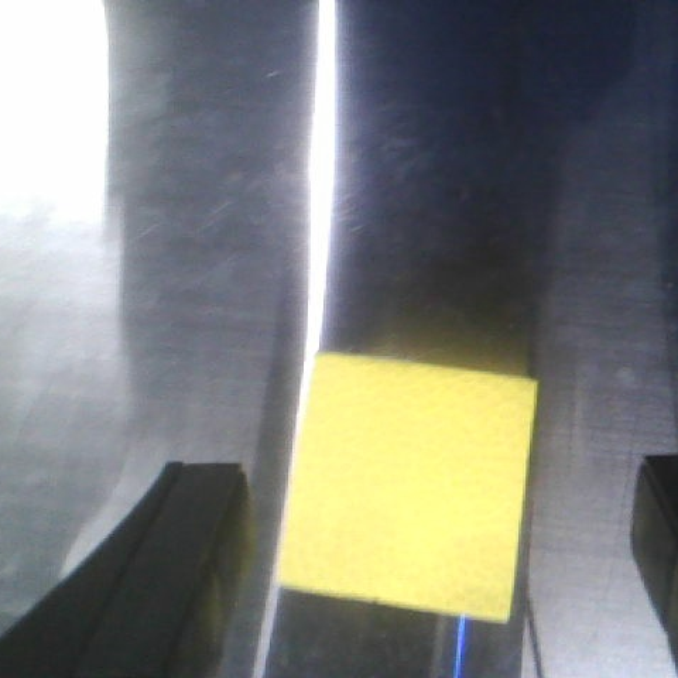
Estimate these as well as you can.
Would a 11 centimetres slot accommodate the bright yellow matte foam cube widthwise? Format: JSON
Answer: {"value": true}
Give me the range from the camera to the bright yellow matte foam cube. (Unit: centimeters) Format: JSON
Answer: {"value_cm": 15.3}
